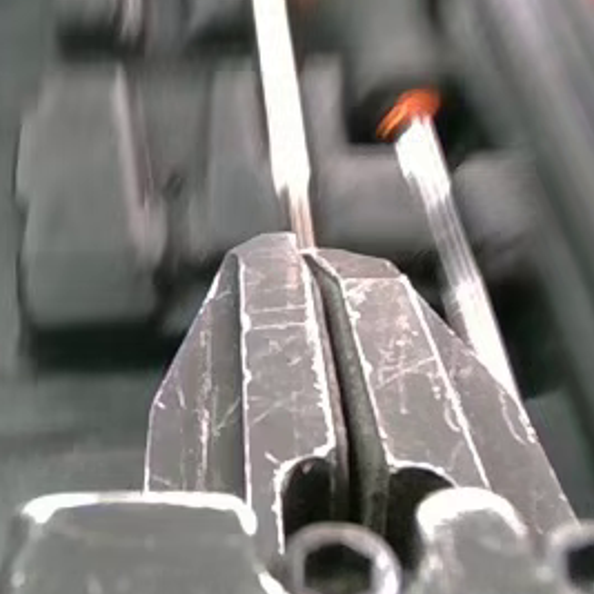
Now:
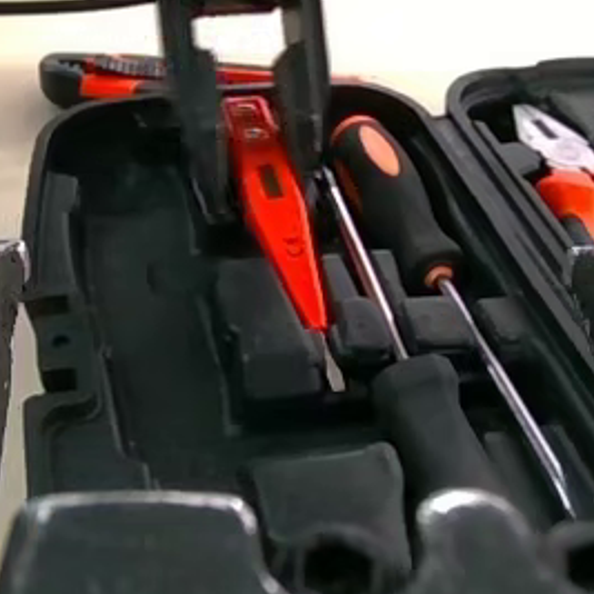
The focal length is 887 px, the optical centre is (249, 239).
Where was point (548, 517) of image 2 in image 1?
hidden
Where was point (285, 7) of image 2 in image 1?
out of view
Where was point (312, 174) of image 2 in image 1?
out of view
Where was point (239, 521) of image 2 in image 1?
on the gripper
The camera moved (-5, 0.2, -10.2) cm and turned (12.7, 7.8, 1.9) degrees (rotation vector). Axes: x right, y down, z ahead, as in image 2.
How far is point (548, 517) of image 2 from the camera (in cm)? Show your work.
In image 1: hidden, so can't triangulate
Estimated depth ≈ 20.3 cm
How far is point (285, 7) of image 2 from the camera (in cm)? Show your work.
In image 1: out of view, so can't triangulate
Estimated depth ≈ 29.3 cm
